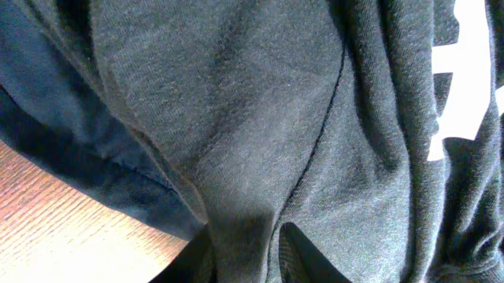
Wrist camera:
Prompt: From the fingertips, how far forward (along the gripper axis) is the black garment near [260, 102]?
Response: 4.2 centimetres

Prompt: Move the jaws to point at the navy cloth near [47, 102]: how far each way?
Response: 8.8 centimetres to the left, 4.1 centimetres up

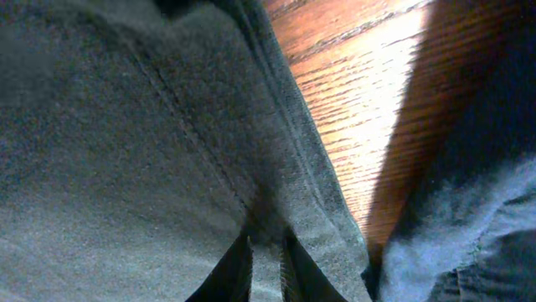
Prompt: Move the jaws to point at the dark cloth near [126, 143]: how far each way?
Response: 3.9 centimetres to the left, 4.1 centimetres up

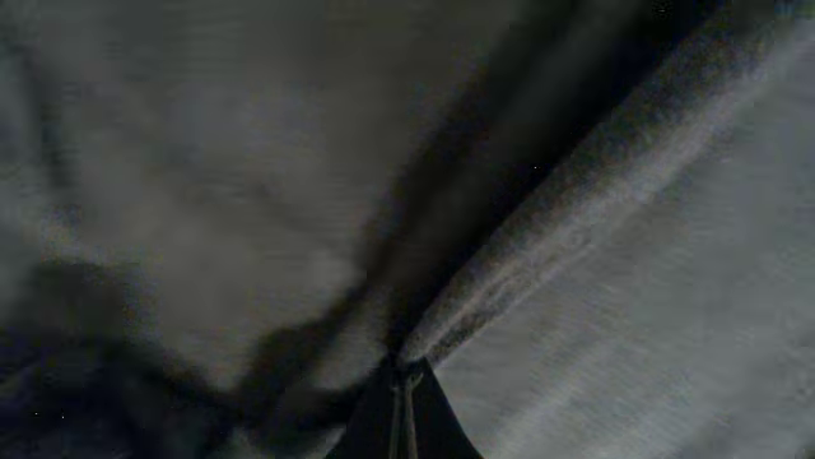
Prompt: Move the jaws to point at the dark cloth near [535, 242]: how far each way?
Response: 2.7 centimetres to the right, 3.2 centimetres up

